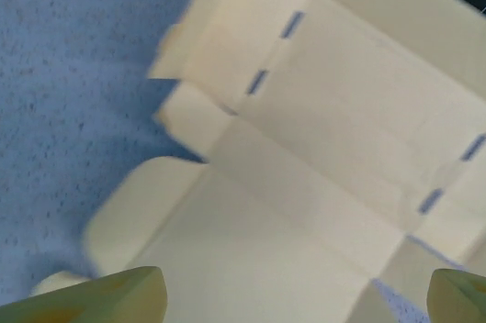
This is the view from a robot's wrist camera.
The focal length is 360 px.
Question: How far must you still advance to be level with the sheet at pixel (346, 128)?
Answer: 15.7 cm.

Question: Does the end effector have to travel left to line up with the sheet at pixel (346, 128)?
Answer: No.

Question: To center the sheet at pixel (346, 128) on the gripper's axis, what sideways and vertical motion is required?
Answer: Right: 3.3 cm, down: 2.1 cm.

